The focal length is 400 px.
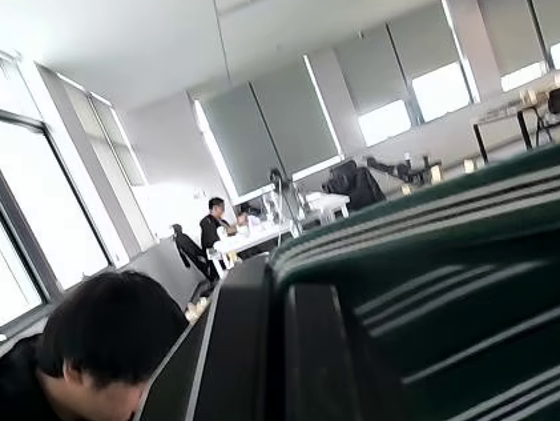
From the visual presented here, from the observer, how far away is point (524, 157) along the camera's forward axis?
0.324ft

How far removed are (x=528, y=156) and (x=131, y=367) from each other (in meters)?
0.584

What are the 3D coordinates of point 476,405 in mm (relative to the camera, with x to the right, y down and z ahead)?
(54, 54, 111)

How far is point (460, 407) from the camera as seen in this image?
112 mm

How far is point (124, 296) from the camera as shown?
59.1cm

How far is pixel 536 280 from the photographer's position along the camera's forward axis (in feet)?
0.332

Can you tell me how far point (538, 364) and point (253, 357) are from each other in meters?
0.087

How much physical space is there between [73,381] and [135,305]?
5.51 inches

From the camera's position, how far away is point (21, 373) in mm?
640

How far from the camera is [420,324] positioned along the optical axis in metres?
0.103

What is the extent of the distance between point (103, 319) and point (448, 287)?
569mm

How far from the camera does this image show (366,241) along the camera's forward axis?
94 mm

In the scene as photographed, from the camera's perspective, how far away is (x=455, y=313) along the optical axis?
10.3 centimetres

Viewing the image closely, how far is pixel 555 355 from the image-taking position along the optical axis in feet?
0.353

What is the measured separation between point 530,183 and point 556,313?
0.119ft

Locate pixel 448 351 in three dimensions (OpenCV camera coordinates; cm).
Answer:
(4.4, 3.7, 10.7)

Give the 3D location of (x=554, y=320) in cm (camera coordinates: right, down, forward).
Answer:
(7.0, 2.8, 10.5)

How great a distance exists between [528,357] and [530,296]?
0.019 meters
